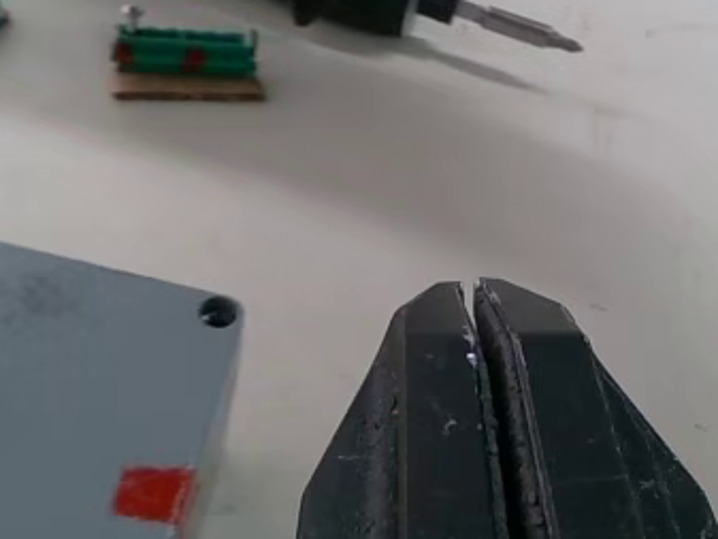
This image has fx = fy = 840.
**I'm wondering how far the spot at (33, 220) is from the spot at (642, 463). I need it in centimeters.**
~20.7 cm

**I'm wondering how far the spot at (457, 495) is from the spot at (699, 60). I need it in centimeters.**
~36.4 cm

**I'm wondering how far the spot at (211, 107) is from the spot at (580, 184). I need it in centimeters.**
~13.3 cm

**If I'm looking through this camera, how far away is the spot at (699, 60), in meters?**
~0.375 m

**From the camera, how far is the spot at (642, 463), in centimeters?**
~6.7 cm

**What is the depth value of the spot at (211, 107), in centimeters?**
~28.6 cm

